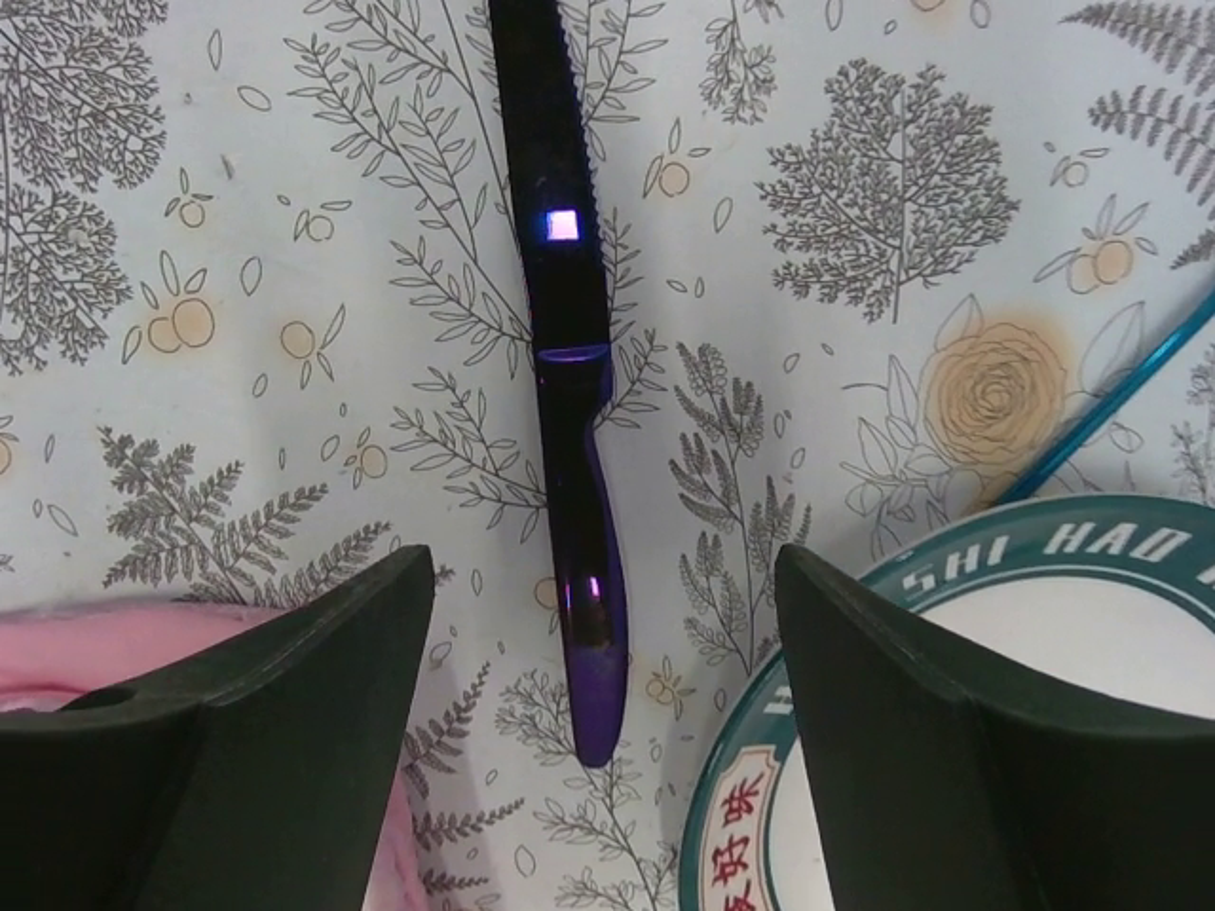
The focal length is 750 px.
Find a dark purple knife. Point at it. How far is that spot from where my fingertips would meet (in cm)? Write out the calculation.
Where the fingertips would meet: at (601, 559), depth: about 14.9 cm
Dark purple knife: at (538, 93), depth: about 16.7 cm
Forward = object depth - fingertip depth = 16.7 - 14.9 = 1.8 cm
Right of the fingertips: about -1.4 cm
Down from the fingertips: about -10.2 cm
Distance = sqrt(forward^2 + right^2 + down^2) = sqrt(1.8^2 + (-1.4)^2 + (-10.2)^2) = 10.5 cm
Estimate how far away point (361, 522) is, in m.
0.188
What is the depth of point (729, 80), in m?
0.171
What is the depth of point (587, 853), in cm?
21.5
